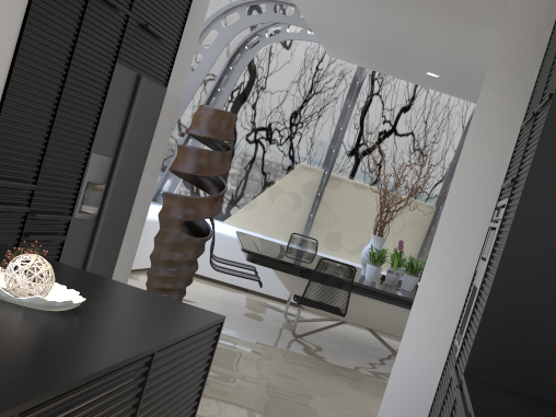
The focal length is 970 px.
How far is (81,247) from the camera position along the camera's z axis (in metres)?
6.08

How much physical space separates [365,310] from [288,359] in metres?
1.30

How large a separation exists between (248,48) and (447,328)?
7.00 meters

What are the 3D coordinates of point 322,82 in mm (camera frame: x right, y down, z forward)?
(545, -1534, 11992)

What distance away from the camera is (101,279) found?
365 centimetres

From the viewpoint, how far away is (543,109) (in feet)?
14.3

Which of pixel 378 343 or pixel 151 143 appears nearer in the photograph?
pixel 151 143

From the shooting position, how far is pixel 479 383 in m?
3.92

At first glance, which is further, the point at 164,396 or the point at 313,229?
the point at 313,229

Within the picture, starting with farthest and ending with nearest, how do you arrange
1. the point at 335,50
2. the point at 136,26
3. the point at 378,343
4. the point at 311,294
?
the point at 378,343
the point at 335,50
the point at 311,294
the point at 136,26

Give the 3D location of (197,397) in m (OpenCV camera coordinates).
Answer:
(-0.31, 0.72, 3.66)

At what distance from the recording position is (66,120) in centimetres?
535

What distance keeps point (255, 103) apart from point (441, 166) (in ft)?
8.13

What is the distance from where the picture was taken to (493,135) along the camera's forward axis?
5.46 m

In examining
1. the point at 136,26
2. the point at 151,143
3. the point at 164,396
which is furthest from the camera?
the point at 151,143

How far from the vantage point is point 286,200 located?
12413mm

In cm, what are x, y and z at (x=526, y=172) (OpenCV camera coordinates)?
(109, -16, 426)

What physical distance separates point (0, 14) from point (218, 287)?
7.66 metres

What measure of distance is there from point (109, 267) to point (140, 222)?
1.80 ft

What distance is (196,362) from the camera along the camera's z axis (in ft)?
11.2

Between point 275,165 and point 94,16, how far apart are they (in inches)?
280

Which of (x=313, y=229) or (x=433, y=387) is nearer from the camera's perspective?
(x=433, y=387)

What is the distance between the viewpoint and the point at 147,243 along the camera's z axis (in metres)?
10.8
